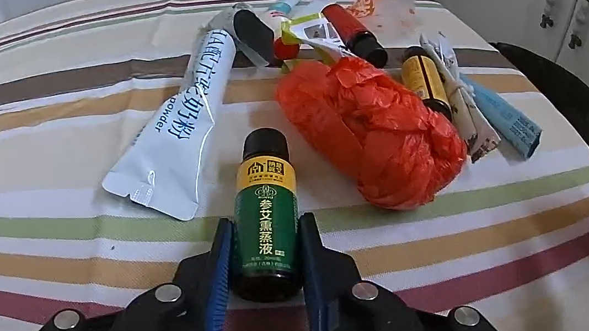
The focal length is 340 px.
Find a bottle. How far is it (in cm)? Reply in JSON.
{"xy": [264, 273], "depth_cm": 9.8}
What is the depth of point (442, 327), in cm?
6.5
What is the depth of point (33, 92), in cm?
21.5
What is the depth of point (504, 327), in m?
0.090
